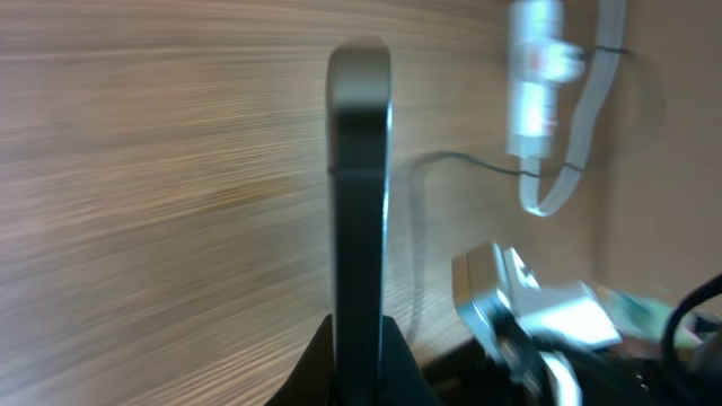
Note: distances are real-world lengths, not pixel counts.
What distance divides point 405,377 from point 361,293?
1.6cm

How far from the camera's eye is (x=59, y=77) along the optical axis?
0.207 metres

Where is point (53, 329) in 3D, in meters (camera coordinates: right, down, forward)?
(-0.190, 0.077, 0.223)

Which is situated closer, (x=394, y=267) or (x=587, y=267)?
(x=394, y=267)

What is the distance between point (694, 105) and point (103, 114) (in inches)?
34.44

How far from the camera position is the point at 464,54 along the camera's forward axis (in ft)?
1.384

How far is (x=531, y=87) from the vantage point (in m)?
0.486

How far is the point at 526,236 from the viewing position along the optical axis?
58.5 cm

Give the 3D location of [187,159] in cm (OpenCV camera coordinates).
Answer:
(-12.2, -3.2, 25.6)

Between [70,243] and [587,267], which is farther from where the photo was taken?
[587,267]

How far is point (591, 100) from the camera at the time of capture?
660mm

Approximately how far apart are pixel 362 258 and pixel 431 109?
1.208 feet

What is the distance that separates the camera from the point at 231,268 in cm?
28.9

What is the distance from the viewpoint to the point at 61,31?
0.205m

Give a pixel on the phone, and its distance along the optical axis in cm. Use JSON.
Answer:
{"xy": [360, 193], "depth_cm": 5.6}

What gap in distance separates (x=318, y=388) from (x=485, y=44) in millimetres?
473

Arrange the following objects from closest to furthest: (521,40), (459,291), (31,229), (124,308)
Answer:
1. (459,291)
2. (31,229)
3. (124,308)
4. (521,40)

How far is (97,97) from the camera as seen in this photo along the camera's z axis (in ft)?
0.720
